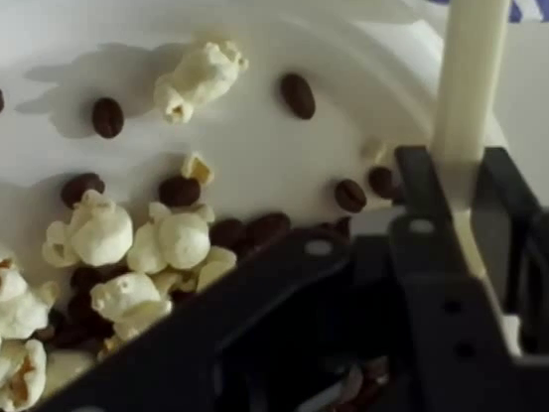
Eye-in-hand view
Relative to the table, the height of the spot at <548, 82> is 0.0cm.
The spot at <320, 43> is 1.6cm above the table.
